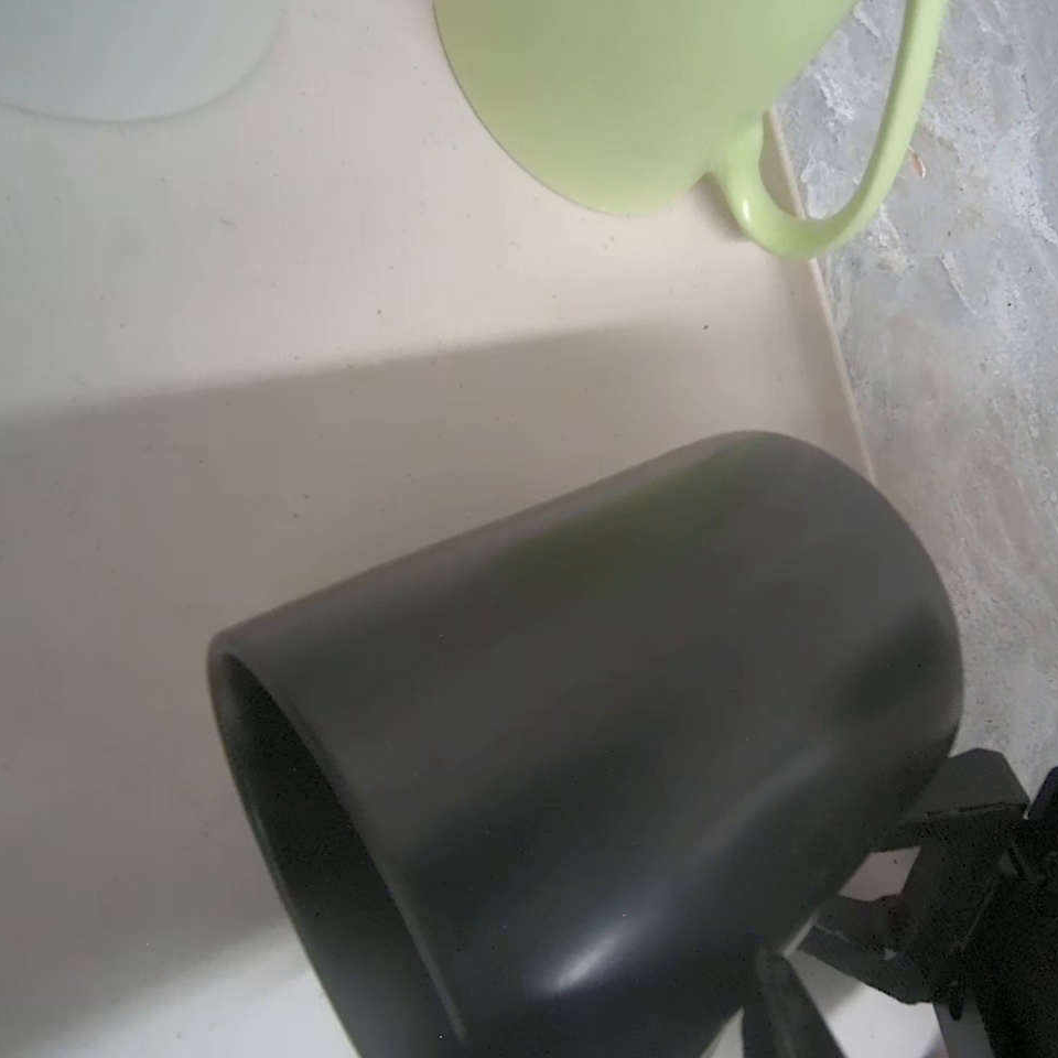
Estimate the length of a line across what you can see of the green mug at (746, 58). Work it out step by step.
Actual size ≈ 10.7 cm
Opposite edges: (447, 58), (932, 58)
Size in the image = 932 - 447 = 485 px
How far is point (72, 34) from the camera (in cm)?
11.7
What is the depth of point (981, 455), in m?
0.273
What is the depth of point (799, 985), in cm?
8.6
